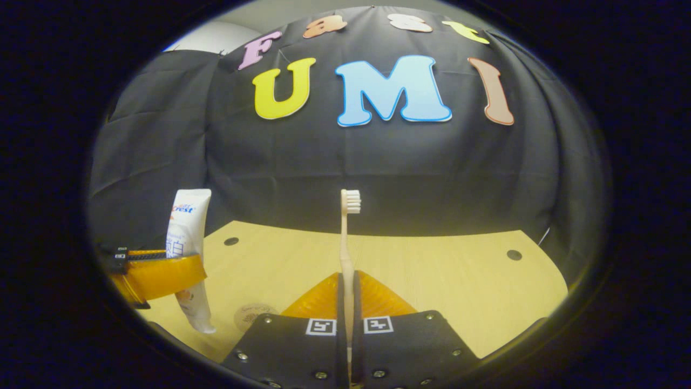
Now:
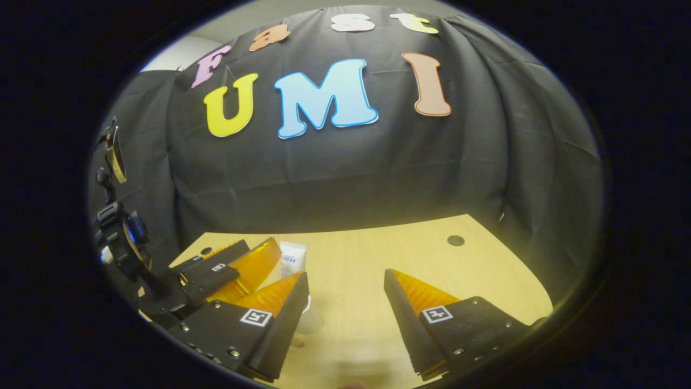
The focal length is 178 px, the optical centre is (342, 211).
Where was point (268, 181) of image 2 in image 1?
[319, 172]
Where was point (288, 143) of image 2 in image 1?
[347, 132]
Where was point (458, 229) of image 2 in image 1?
[516, 244]
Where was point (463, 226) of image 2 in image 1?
[521, 242]
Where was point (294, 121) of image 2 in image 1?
[358, 109]
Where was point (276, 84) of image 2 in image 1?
[337, 70]
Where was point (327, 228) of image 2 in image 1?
[378, 232]
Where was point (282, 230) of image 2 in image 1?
[326, 228]
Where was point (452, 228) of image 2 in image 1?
[510, 242]
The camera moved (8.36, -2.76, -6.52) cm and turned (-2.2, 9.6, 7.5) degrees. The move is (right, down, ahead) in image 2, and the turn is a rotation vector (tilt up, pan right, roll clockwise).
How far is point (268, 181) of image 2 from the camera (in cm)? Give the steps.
Match in image 1: (319, 172)
Lens distortion: too large to triangulate
Depth: about 60.8 cm
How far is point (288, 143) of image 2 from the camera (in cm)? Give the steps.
Match in image 1: (347, 132)
Lens distortion: too large to triangulate
Depth: about 54.0 cm
